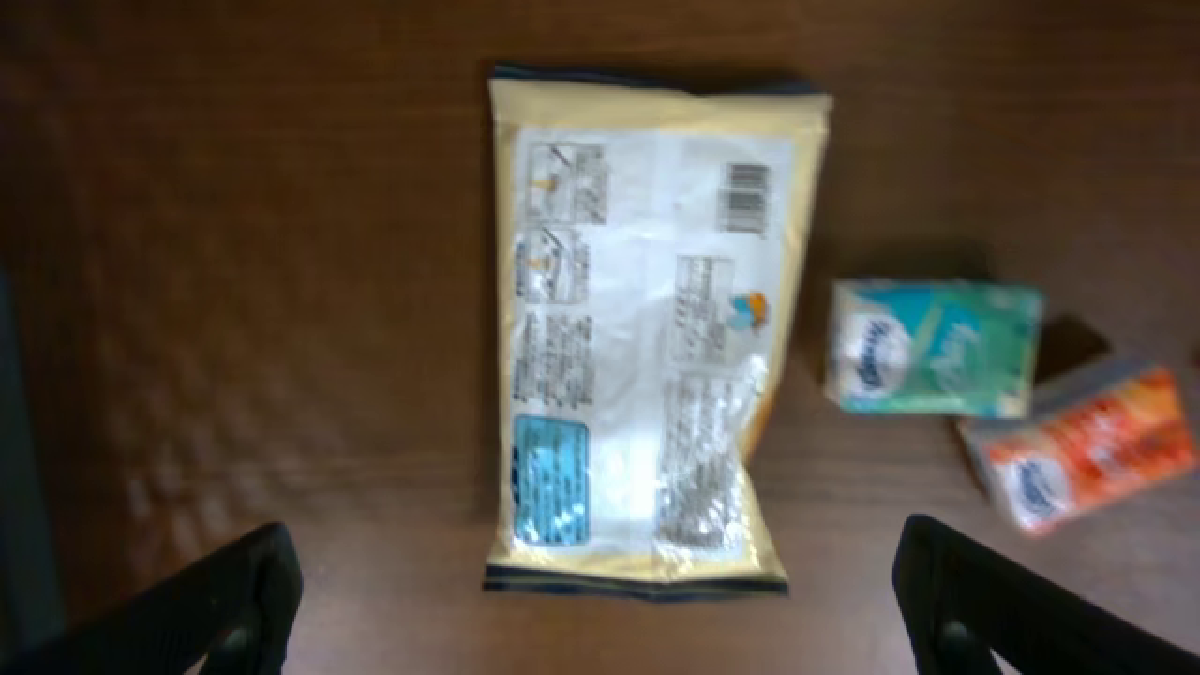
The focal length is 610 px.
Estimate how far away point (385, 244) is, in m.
0.27
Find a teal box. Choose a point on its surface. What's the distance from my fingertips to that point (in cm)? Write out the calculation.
Where the fingertips would meet: pixel (594, 554), depth: about 9.5 cm
Teal box: pixel (930, 340), depth: about 23.8 cm
Forward = object depth - fingertip depth = 23.8 - 9.5 = 14.3 cm
Right of the fingertips: about 13.1 cm
Down from the fingertips: about -3.3 cm
Distance = sqrt(forward^2 + right^2 + down^2) = sqrt(14.3^2 + 13.1^2 + (-3.3)^2) = 19.7 cm
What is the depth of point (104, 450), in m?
0.31
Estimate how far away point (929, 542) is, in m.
0.09
